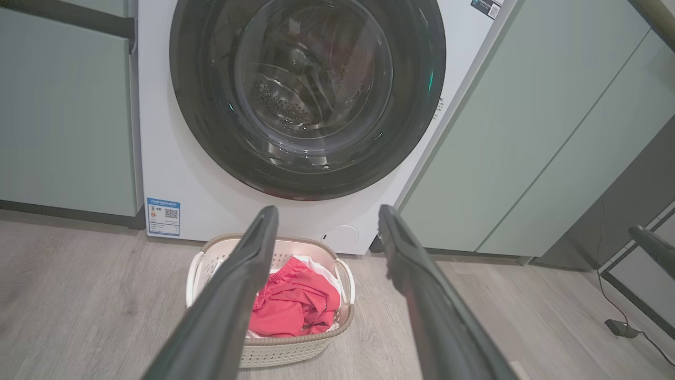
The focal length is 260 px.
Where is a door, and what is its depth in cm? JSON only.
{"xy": [308, 95], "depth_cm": 54.0}
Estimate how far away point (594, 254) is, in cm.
121.8
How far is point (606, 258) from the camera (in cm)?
129.0
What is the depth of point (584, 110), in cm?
67.9
